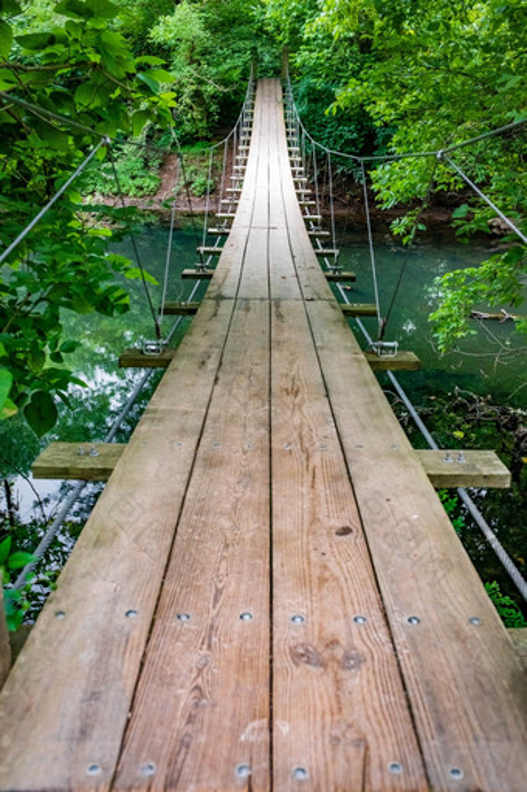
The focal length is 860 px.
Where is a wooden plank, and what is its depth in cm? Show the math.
Location: (464, 468)
Endpoints: (419, 461), (509, 475)
Size in the image = √((509 - 419)² + (475 - 461)²) = 91 px
Actual size ≈ 25.0 cm
Depth = focal length × actual size / size in the image = 860 × 25.0 / 91 = 236.3 cm
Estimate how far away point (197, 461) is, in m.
2.367
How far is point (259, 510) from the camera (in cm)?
214.8
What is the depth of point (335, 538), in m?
2.048
